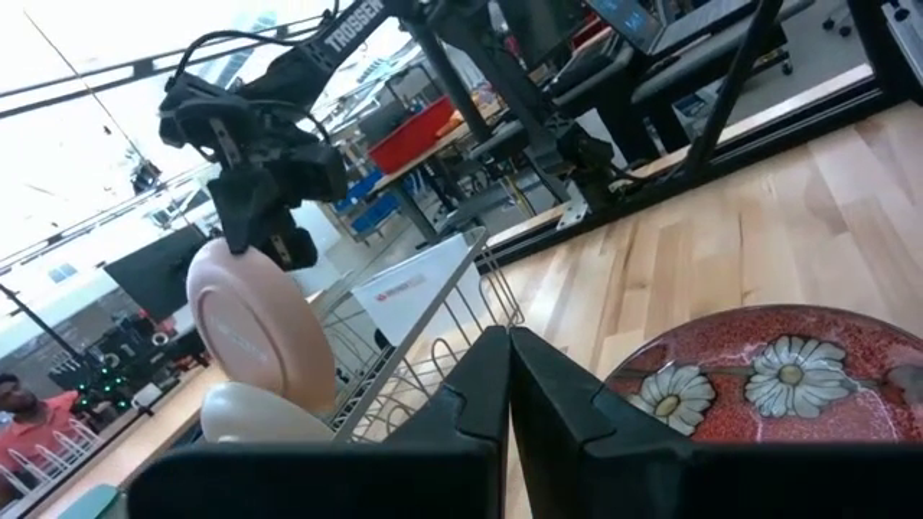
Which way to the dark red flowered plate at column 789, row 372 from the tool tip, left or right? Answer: Right.
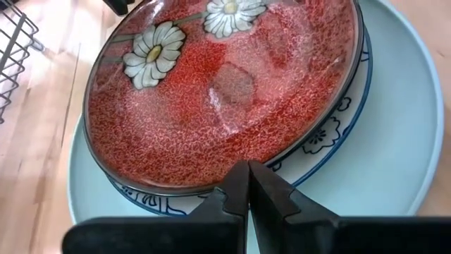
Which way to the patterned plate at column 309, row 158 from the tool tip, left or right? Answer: Right.
